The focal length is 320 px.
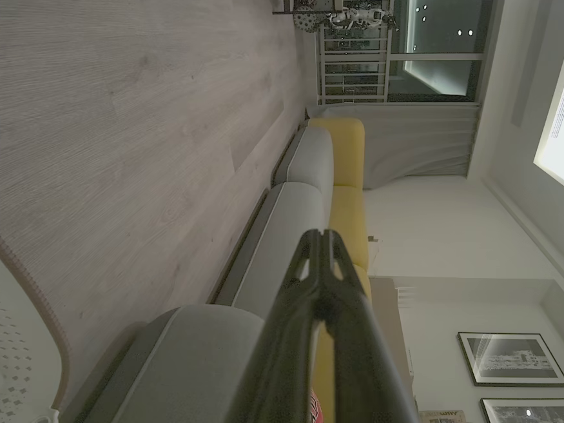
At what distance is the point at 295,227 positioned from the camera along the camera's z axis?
1501mm

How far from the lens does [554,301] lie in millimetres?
2241

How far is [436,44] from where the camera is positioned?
3.444 m

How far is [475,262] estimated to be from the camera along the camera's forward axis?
249.2 cm

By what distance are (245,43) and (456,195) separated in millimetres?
3045

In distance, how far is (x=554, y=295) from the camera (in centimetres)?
224.6

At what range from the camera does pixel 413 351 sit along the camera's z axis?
2.217 metres

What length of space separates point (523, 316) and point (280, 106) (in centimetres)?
259.5

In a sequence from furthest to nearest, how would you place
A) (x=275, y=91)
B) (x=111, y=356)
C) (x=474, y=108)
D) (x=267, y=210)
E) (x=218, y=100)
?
(x=474, y=108), (x=275, y=91), (x=267, y=210), (x=218, y=100), (x=111, y=356)

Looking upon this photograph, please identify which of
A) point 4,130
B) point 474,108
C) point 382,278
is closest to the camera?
point 4,130

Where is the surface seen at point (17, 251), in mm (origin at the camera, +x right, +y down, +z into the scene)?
(-401, 61, 527)

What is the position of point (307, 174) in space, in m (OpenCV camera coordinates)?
(0.161, -0.241, 2.025)

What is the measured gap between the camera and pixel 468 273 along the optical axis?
7.862ft

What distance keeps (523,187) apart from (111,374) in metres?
3.977

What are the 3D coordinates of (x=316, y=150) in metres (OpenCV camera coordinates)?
(0.255, -0.463, 2.354)

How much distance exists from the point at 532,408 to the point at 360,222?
1701mm

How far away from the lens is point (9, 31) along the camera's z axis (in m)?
0.496

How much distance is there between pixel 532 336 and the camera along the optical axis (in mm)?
2171

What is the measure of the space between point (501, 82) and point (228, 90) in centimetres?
342.6

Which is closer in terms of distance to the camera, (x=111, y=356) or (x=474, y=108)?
(x=111, y=356)

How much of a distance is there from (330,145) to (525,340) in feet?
7.159

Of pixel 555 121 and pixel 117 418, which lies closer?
pixel 117 418

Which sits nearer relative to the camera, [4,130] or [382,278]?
[4,130]
